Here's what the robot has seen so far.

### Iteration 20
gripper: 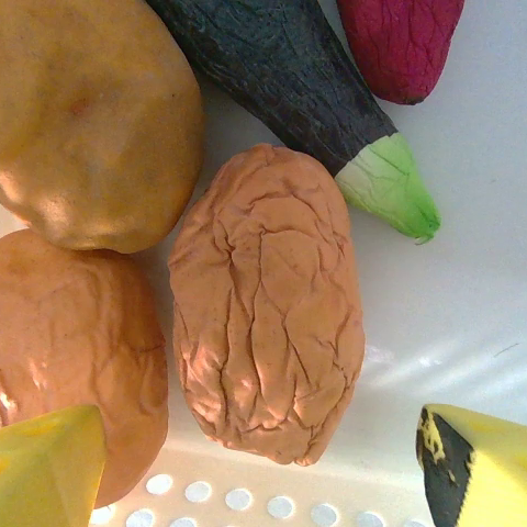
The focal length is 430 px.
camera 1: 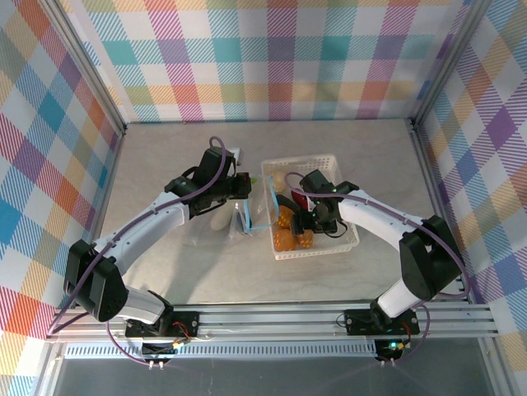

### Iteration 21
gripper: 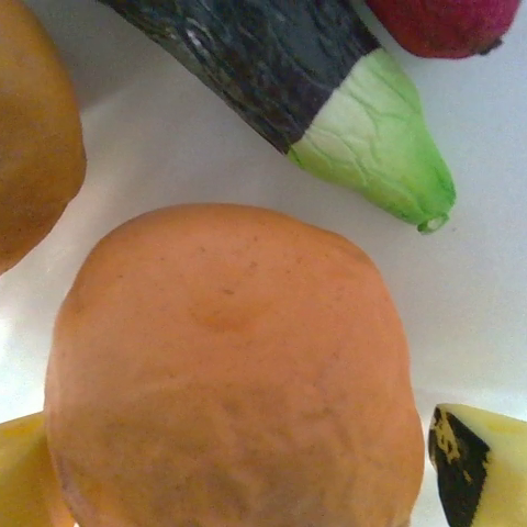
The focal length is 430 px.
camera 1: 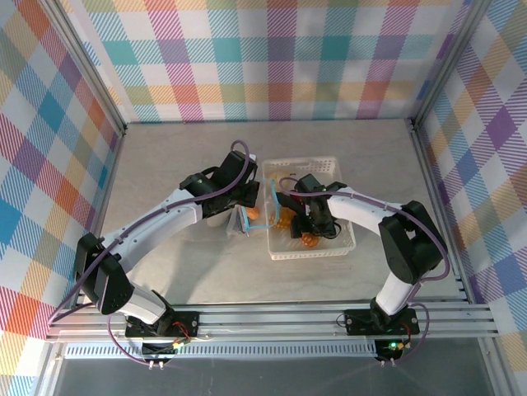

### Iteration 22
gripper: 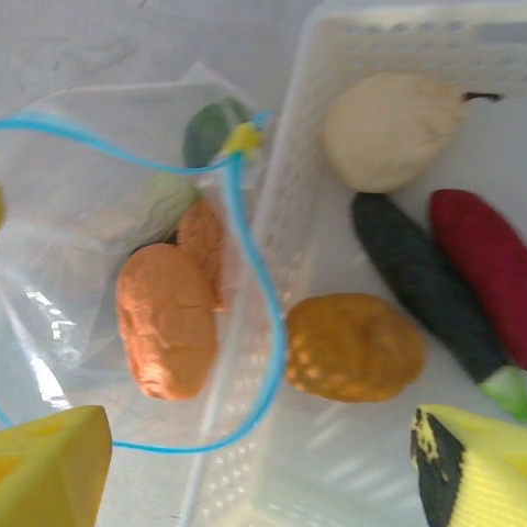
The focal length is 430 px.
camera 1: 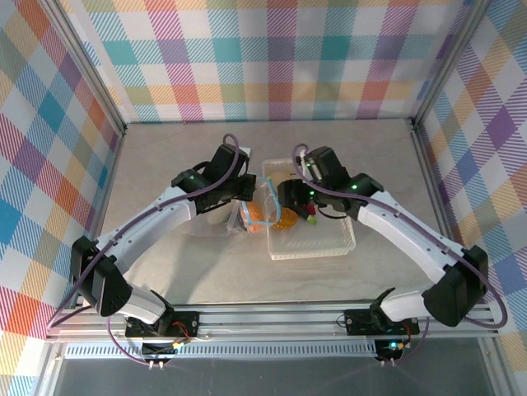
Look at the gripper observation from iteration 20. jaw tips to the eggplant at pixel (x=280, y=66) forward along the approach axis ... 45 mm
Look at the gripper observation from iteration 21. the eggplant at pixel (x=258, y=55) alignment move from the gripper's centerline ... left 1 mm, up 72 mm
